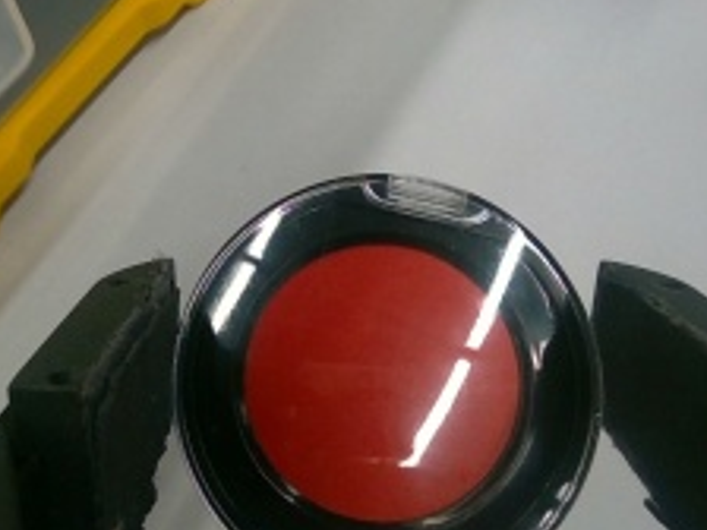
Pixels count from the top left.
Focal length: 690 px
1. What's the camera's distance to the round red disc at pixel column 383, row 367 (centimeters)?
8.4cm
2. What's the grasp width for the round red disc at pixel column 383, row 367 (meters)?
0.033m
